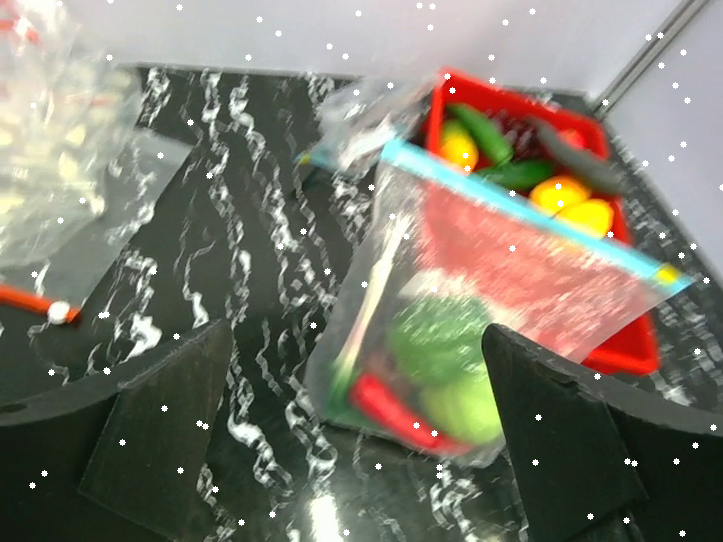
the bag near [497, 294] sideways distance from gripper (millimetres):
right 112
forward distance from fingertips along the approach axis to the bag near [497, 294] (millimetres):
143
